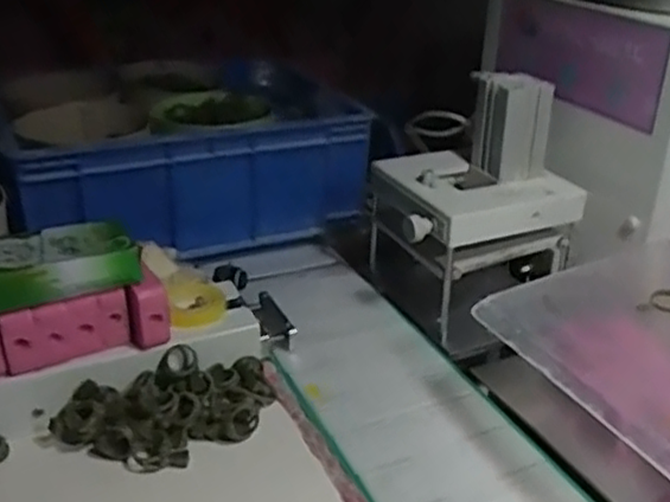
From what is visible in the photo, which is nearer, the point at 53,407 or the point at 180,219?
the point at 53,407

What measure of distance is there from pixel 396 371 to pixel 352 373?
32 mm

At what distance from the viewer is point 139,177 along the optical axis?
64.4 cm

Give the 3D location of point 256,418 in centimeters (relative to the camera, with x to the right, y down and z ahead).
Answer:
(-5.1, 11.0, 50.2)

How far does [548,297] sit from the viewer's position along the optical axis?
46.8 cm

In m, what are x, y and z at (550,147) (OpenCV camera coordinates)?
(0.177, -0.085, 0.611)

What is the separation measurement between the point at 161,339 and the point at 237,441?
0.084m

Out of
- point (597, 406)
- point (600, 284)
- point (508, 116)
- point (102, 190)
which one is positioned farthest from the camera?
point (102, 190)

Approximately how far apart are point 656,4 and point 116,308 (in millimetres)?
462

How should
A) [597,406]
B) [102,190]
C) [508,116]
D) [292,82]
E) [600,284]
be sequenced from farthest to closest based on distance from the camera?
1. [292,82]
2. [102,190]
3. [508,116]
4. [600,284]
5. [597,406]

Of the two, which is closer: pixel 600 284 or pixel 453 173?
pixel 600 284

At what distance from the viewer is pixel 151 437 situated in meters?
0.476

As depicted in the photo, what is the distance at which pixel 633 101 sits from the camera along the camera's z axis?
559mm

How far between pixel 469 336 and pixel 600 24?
0.849 ft

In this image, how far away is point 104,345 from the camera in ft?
1.653

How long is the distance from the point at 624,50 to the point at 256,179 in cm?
33.6

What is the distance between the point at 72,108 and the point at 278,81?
0.202 meters

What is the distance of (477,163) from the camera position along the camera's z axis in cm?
61.6

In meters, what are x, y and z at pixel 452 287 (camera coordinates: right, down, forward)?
(0.090, 0.028, 0.577)

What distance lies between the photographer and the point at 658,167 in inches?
21.67

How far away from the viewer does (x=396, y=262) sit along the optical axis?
69.1 centimetres

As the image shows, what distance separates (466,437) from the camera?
0.487 m
